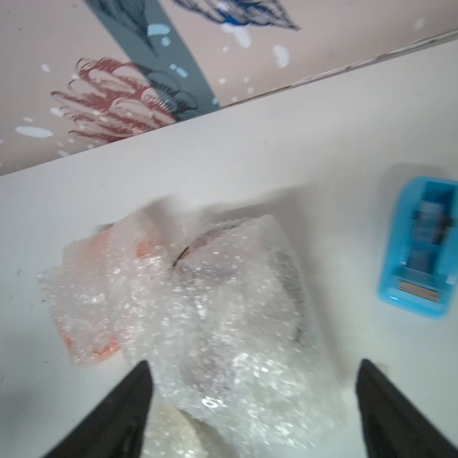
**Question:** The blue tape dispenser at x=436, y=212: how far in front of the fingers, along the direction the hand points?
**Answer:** 11.9 cm

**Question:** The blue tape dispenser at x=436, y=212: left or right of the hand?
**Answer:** right

